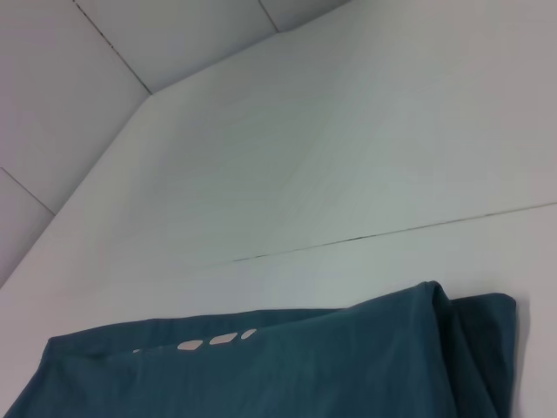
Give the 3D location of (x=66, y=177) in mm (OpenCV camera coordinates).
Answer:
(-436, -69, 1070)

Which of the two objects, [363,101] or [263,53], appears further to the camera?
[263,53]

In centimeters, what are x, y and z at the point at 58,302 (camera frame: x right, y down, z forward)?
(-30.9, 12.6, 73.2)

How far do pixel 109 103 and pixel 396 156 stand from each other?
84.1cm

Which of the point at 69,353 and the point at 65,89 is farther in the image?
the point at 65,89

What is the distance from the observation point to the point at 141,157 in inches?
38.21

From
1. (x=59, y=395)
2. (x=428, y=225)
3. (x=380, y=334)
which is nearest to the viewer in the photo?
(x=380, y=334)

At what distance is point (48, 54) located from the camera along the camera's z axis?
107.4 cm

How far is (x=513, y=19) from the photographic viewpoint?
1.897 feet

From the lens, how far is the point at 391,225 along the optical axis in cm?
45.5

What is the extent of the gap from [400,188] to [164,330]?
27.2 centimetres

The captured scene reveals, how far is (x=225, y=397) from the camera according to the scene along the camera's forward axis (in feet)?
1.369

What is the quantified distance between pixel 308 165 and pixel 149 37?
695 millimetres

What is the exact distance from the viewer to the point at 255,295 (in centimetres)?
49.3

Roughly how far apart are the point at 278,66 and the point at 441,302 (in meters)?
0.636

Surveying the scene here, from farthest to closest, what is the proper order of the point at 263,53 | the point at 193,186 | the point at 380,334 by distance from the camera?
the point at 263,53, the point at 193,186, the point at 380,334

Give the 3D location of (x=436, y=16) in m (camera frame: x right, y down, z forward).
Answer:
(0.199, -0.254, 0.691)

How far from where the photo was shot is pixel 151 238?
70.8 centimetres

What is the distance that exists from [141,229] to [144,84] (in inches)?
23.92

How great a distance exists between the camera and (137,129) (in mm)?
1116

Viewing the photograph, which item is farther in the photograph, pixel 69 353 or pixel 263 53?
pixel 263 53

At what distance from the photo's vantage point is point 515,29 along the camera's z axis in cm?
56.3

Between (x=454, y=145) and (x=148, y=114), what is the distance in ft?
2.683
